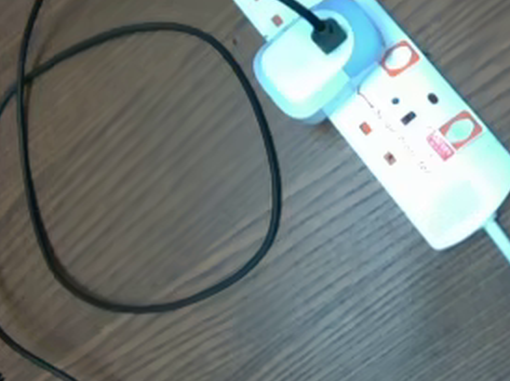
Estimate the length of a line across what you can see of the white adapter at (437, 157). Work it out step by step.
Actual size ≈ 6.5 cm
Edges: (393, 197), (481, 120)
Size in pixels = sqrt((481 - 393)^2 + (197 - 120)^2) = 117 px
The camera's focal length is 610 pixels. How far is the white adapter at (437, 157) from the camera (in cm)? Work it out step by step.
Depth = focal length * actual size / size in pixels = 610 * 6.5 / 117 = 33.9 cm
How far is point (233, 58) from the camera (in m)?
0.398
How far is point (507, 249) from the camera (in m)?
0.342
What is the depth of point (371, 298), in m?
0.367
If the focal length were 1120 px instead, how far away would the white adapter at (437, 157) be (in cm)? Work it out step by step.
Depth = focal length * actual size / size in pixels = 1120 * 6.5 / 117 = 62.2 cm
